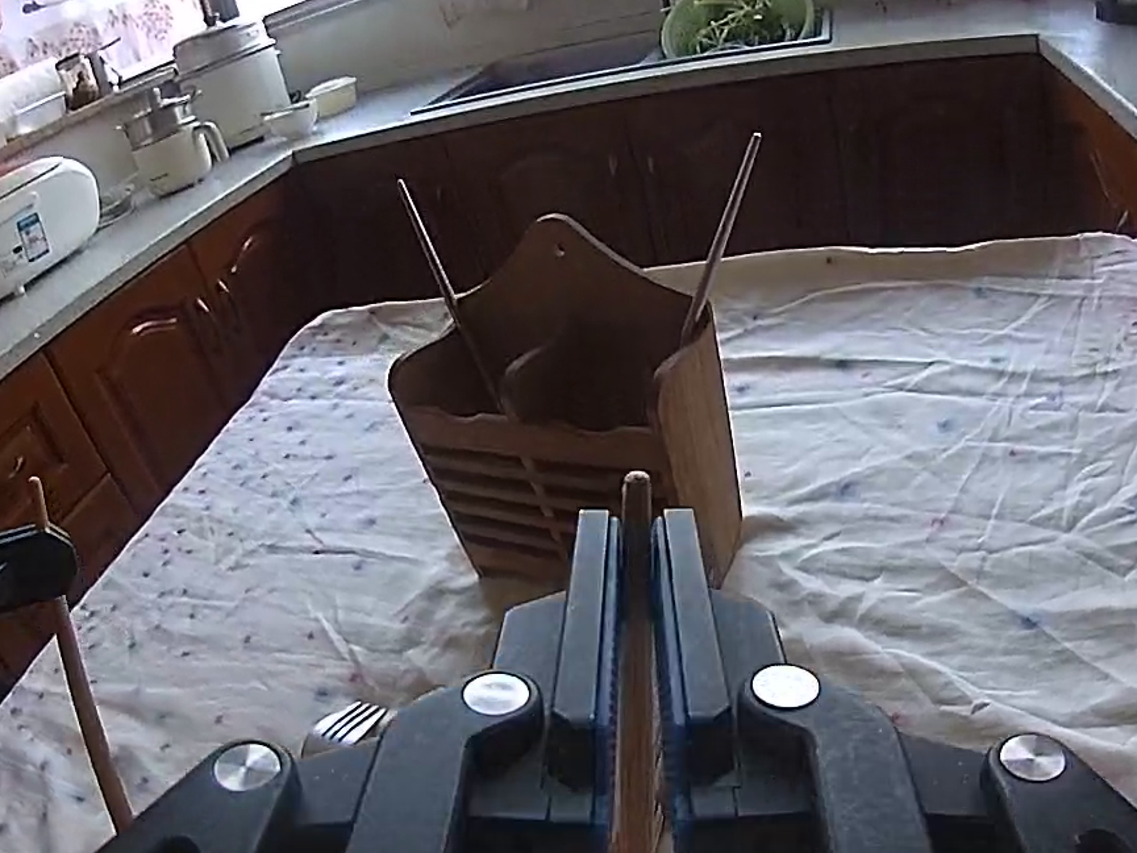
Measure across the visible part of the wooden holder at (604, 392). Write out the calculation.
True size ~ 15.9 cm
Opposite edges: (406, 432), (724, 385)
Size in pixels = sqrt((724 - 406)**2 + (432 - 385)**2) = 321 px
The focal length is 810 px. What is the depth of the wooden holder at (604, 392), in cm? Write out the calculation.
Distance = focal length * true size / size in pixels = 810 * 15.9 / 321 = 40.1 cm
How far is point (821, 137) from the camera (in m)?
1.30
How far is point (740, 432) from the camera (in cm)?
50.8
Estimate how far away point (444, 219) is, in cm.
154.9
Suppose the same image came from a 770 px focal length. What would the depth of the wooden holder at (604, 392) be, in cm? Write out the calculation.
Distance = focal length * true size / size in pixels = 770 * 15.9 / 321 = 38.1 cm
